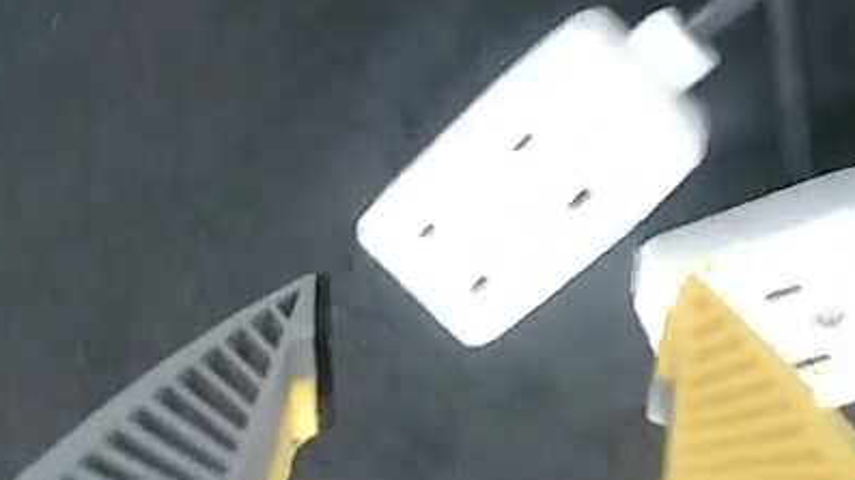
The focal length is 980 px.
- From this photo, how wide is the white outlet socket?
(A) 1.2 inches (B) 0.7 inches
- (A)
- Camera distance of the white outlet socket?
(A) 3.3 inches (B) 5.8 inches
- (B)
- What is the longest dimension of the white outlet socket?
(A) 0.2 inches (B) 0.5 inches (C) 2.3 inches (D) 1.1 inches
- (C)
